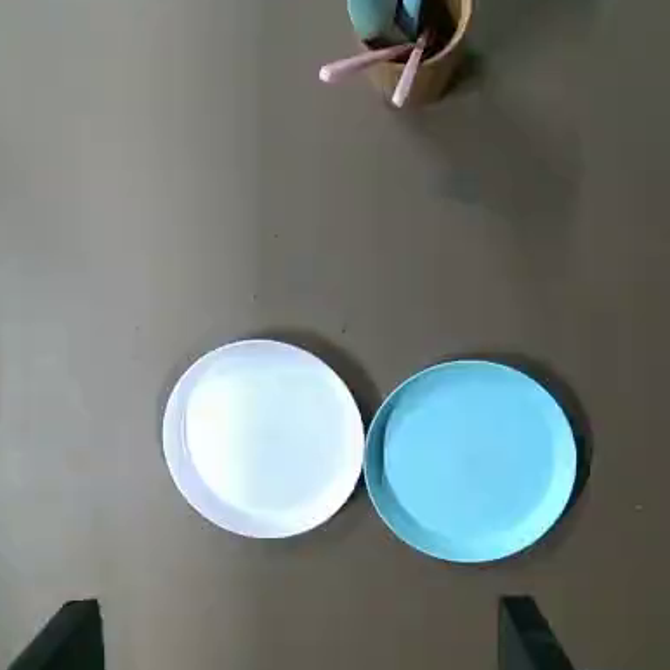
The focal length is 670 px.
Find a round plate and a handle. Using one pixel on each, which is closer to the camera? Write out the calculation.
Round plate: pixel (261, 424), depth ≈ 61.5 cm
Handle: pixel (342, 68), depth ≈ 38.3 cm
Compare the depths: 38.3 < 61.5
Answer: handle
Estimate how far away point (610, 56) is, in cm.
53.5
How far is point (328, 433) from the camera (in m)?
0.61
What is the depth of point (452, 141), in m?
0.56
